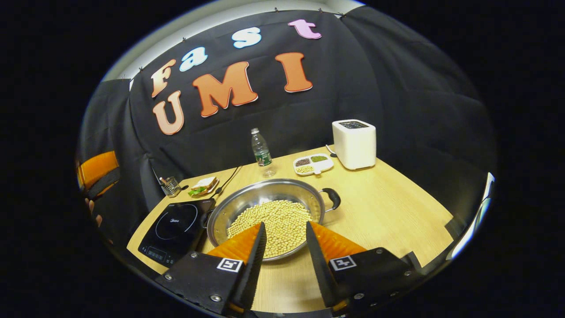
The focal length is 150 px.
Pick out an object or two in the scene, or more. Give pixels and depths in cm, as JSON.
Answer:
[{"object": "wooden table", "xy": [388, 212], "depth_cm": 24.6}]

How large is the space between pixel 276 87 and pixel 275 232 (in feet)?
2.445

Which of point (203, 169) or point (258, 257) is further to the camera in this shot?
point (203, 169)

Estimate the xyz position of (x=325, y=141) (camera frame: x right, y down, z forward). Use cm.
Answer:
(24.4, -13.7, 80.2)

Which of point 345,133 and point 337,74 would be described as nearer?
point 345,133

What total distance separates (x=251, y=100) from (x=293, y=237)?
0.732m

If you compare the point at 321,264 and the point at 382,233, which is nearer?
the point at 321,264

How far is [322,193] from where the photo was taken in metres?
0.393

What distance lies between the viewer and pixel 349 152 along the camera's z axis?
0.419 metres

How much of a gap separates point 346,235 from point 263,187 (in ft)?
0.867

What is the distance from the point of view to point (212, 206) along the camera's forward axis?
1.288 feet

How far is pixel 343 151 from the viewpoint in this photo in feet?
1.501

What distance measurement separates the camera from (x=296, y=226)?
0.944 feet

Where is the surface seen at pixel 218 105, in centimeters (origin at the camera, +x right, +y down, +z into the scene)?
(-37.2, -36.8, 68.3)

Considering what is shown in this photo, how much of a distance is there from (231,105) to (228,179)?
1.503 ft

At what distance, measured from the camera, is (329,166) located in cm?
49.6

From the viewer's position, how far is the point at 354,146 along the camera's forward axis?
1.323 feet

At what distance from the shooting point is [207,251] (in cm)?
25.4
